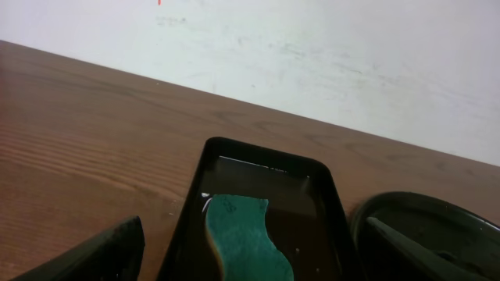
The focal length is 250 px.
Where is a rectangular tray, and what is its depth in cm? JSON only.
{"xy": [244, 168], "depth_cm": 38.1}
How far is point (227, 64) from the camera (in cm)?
55.7
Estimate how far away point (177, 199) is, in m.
0.313
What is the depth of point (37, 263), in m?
0.216
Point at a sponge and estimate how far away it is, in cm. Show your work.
Location: (251, 260)
Endpoints: (214, 252), (267, 233)
Apparent span = √((267 - 214)² + (252 - 233)²) = 56 px
Physical span ≈ 5.8 cm
Depth = focal length · physical span / apparent span = 250 · 5.8 / 56 = 25.9 cm
